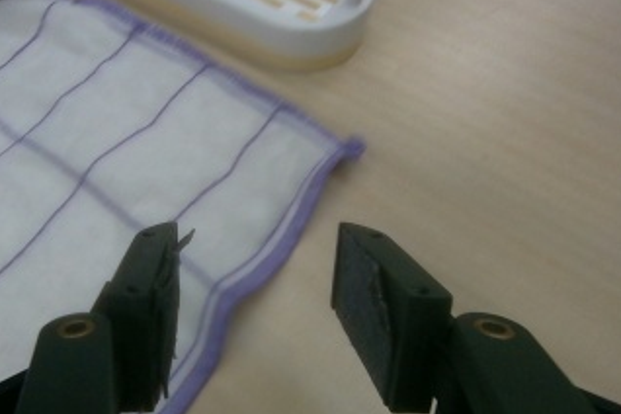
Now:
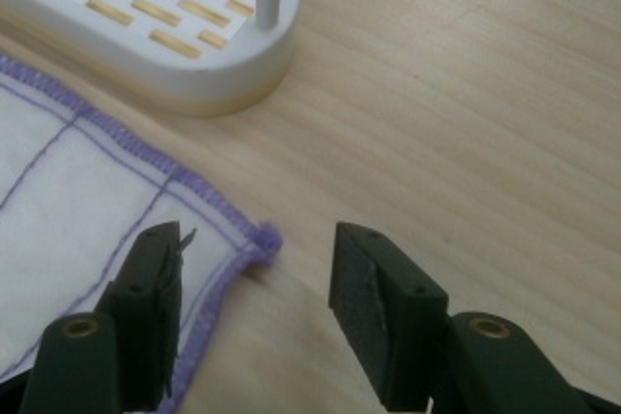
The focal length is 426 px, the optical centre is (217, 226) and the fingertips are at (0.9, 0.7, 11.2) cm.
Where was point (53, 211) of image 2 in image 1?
[192, 127]
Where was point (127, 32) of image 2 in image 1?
out of view
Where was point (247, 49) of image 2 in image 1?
[338, 19]
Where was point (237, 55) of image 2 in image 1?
[331, 22]
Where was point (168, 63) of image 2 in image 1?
[281, 24]
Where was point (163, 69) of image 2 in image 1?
[280, 27]
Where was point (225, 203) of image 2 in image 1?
[320, 126]
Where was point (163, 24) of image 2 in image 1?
[270, 5]
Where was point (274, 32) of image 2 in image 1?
[359, 7]
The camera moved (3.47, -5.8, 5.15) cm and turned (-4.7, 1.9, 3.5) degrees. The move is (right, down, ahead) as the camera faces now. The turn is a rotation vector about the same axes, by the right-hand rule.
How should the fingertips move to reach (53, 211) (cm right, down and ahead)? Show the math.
Same point in image 1: (192, 127)
Lens distortion: small
Without the rotation = (192, 127) rotated by (4.7, -1.9, -3.5) degrees = (170, 91)
Disparity in y = 91 - 211 = -120 px
Pixels from centre = 91 - 226 = -135 px
Depth = (focal length * move down - pixels from centre * move ahead) / disparity = (426 * (-5.8) - (-135) * 5.15) / (-120) = (-2470.8 - (-695.25)) / (-120) = -1775.55 / (-120) = 14.8 cm
Right of the camera = (x - centre x) * depth / focal length = (53 - 217) * 14.8 / 426 = -5.7 cm
Down from the camera = (y - centre y) * depth / focal length = (211 - 226) * 14.8 / 426 = -0.5 cm
From the fingertips = (right, down, depth) - fingertips = (-5.7, -0.5, 14.8) - (0.9, 0.7, 11.2) = (-6.6, -1.2, 3.6) cm
Between the fingers? no
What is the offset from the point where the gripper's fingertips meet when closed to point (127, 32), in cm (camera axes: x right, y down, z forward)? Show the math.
Same point in image 1: out of view, so can't triangulate
Depth: about 14.3 cm
Right of the camera = (x - centre x) * depth / focal length = (127 - 217) * 14.3 / 426 = -3.0 cm
Down from the camera = (y - centre y) * depth / focal length = (32 - 226) * 14.3 / 426 = -6.5 cm
From the fingertips = (right, down, depth) - fingertips = (-3.0, -6.5, 14.3) - (0.9, 0.7, 11.2) = (-3.9, -7.2, 3.1) cm
Between the fingers? no
